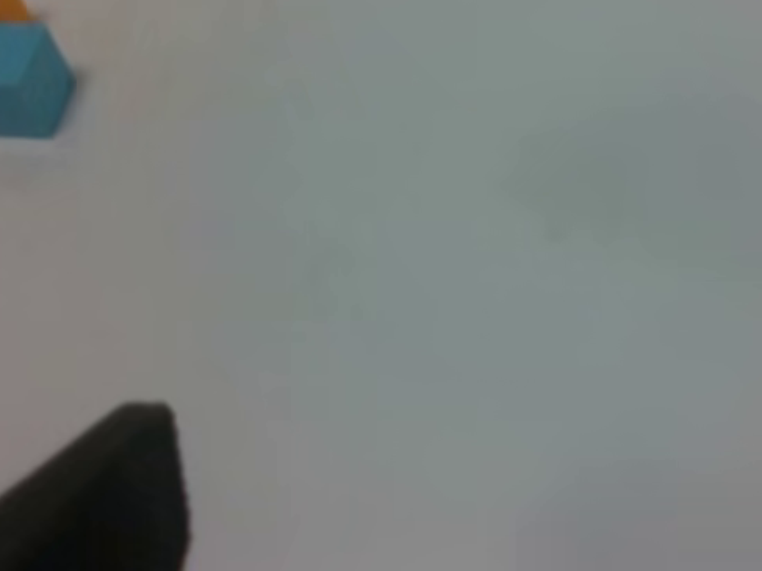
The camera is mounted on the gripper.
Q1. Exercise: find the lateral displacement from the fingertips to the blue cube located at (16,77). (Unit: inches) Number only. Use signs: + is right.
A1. -8.4

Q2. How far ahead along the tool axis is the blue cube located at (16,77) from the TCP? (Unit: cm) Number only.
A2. 32.7

